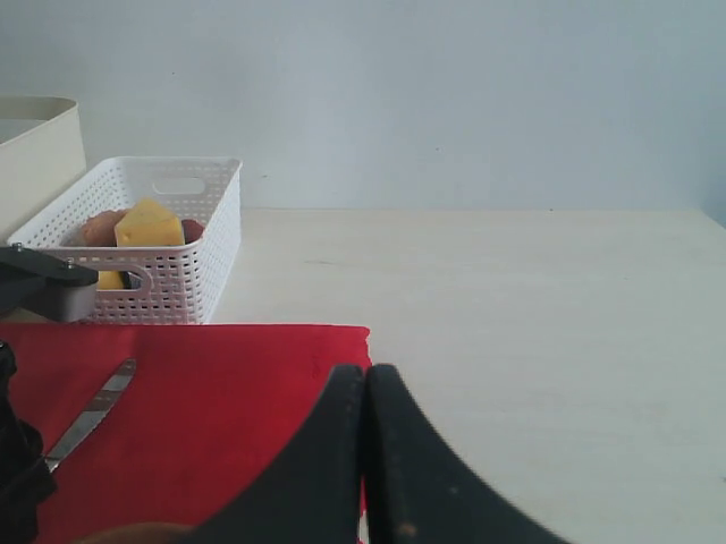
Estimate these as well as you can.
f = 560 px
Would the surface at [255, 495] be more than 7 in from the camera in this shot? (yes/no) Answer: No.
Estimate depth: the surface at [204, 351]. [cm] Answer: 42.6 cm.
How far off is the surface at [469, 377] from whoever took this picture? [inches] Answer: Its depth is about 16.9 in.
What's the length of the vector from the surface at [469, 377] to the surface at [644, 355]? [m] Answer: 0.149 m or so.
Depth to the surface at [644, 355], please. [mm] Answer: About 454 mm.
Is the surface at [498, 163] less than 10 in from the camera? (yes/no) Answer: No.
